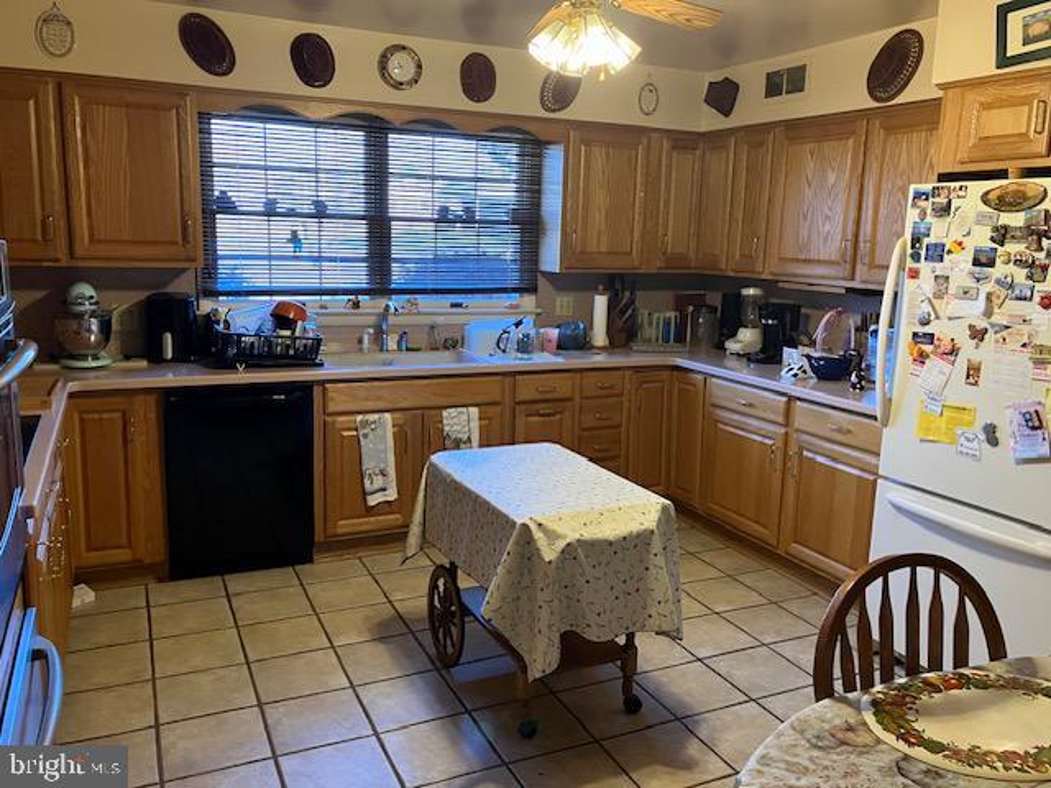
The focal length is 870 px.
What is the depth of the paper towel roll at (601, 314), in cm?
486.7
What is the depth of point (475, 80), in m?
4.30
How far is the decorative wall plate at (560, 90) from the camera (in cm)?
446.5
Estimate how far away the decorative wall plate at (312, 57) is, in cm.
395.3
